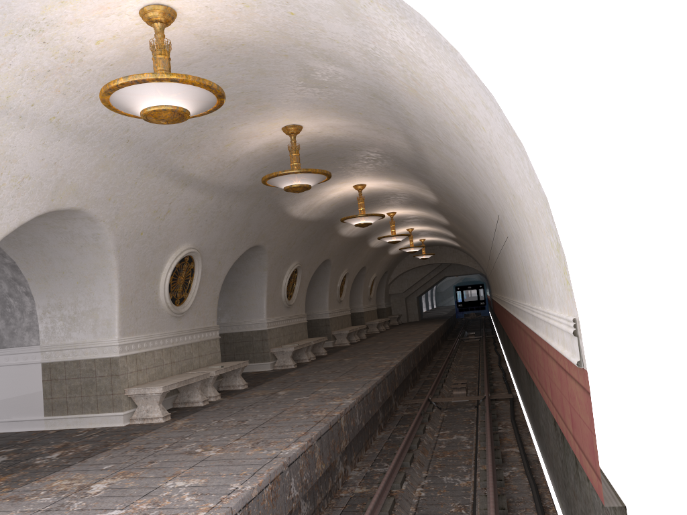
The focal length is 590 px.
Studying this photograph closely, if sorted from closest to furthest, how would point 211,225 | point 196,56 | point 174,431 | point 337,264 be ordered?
point 196,56, point 174,431, point 211,225, point 337,264

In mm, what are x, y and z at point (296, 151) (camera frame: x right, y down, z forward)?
(-675, -1509, 8497)

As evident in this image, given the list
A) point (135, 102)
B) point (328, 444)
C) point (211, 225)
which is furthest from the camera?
point (211, 225)

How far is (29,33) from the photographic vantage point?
4.81m

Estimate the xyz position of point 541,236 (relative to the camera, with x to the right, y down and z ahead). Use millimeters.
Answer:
(1264, -135, 3793)

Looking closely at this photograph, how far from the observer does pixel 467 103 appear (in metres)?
4.01

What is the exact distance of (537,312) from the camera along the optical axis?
5.14 metres

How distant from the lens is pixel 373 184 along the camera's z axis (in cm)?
1333

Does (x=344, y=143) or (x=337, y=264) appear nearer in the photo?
(x=344, y=143)

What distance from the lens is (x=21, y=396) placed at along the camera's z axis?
28.9 feet

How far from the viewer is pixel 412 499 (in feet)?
24.8

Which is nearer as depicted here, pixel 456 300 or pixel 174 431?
pixel 174 431

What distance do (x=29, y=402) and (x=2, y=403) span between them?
18.4 inches

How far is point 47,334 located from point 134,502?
4.89m

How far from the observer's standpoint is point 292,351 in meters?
14.2

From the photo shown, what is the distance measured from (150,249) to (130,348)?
149cm

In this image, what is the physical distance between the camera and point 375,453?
9.56 m

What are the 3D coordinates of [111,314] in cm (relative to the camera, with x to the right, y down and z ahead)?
(-333, 81, 852)

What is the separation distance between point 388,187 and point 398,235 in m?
3.99

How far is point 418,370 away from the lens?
17962mm

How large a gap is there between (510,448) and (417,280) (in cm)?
2397

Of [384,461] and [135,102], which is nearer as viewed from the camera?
[135,102]

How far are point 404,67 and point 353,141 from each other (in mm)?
4704
